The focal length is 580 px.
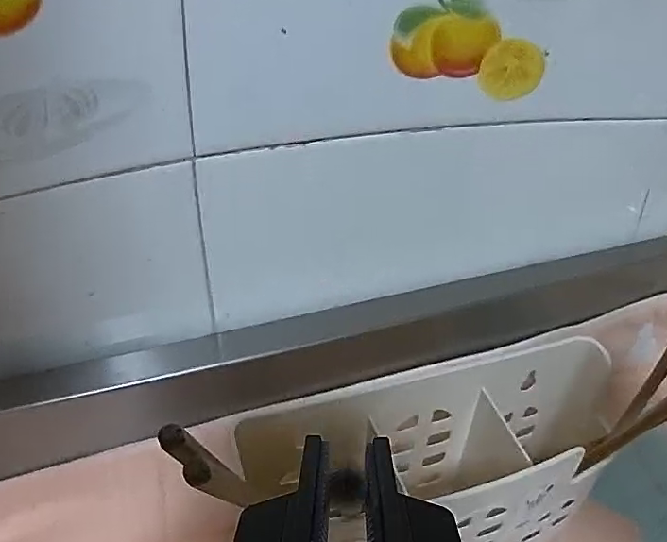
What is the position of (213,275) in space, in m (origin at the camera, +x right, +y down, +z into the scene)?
(-0.066, 0.002, 0.315)

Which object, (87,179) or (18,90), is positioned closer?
(18,90)

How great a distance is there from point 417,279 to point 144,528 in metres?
0.233

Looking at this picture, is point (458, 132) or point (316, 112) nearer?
point (316, 112)

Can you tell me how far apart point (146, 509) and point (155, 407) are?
0.066 m

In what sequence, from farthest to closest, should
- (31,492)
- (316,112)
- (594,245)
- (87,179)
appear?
(594,245), (31,492), (316,112), (87,179)

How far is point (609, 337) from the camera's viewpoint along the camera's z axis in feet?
1.412

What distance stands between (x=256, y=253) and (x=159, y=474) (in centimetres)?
14.2

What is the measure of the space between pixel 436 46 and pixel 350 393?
0.179 metres

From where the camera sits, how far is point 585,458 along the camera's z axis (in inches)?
10.73

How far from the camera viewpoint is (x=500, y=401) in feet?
0.983

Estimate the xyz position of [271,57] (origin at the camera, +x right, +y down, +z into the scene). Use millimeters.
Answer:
(-29, -100, 258)

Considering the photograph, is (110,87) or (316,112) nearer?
(110,87)

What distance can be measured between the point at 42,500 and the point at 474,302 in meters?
0.304

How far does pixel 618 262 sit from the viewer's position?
0.413 m

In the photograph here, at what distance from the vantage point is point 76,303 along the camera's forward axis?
0.292 m

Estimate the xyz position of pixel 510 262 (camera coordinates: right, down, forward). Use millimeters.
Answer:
(123, -7, 392)

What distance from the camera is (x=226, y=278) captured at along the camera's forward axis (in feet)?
1.048

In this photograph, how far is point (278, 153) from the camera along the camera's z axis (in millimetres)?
288

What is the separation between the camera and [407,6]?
0.264 m

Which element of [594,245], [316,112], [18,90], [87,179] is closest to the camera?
[18,90]

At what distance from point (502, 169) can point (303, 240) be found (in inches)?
5.10

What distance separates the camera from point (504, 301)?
1.238 feet
